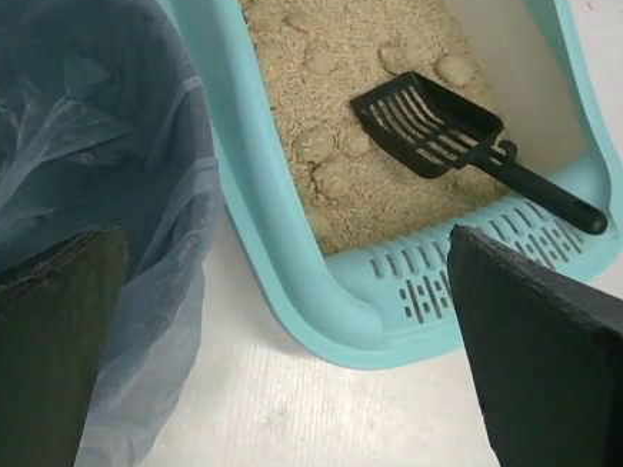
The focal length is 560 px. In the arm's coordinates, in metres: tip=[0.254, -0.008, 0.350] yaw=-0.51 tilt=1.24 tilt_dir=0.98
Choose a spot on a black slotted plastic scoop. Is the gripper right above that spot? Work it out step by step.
Black slotted plastic scoop: pixel (435, 132)
Going straight down, the gripper lands at: (193, 327)
Gap right in the image ~ 0.207 m
Gap up in the image ~ 0.177 m
Image right, in the arm's axes = (cos(yaw), sin(yaw)) = (cos(-0.51), sin(-0.51)) = (0.873, -0.488)
Image up, in the arm's axes = (-sin(yaw), cos(yaw)) = (0.488, 0.873)
Move = gap right * image right + gap up * image up = 0.207 * (0.873, -0.488) + 0.177 * (0.488, 0.873) = (0.267, 0.054) m
New position = tip + move = (0.254, -0.008) + (0.267, 0.054) = (0.521, 0.046) m
Distance to move = sqrt(0.267**2 + 0.054**2) = 0.272 m
Lined up (within 0.02 m)? 0.272 >= 0.02, so no
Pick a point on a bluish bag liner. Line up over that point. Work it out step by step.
Bluish bag liner: pixel (16, 97)
Going straight down, the gripper lands at: (193, 327)
Gap right in the image ~ -0.126 m
Gap up in the image ~ 0.121 m
Image right, in the arm's axes = (cos(yaw), sin(yaw)) = (cos(-0.51), sin(-0.51)) = (0.873, -0.488)
Image up, in the arm's axes = (-sin(yaw), cos(yaw)) = (0.488, 0.873)
Move = gap right * image right + gap up * image up = -0.126 * (0.873, -0.488) + 0.121 * (0.488, 0.873) = (-0.051, 0.167) m
New position = tip + move = (0.254, -0.008) + (-0.051, 0.167) = (0.203, 0.159) m
Distance to move = sqrt((-0.051)**2 + 0.167**2) = 0.175 m
Lined up before moving (within 0.02 m)? 0.175 >= 0.02, so no
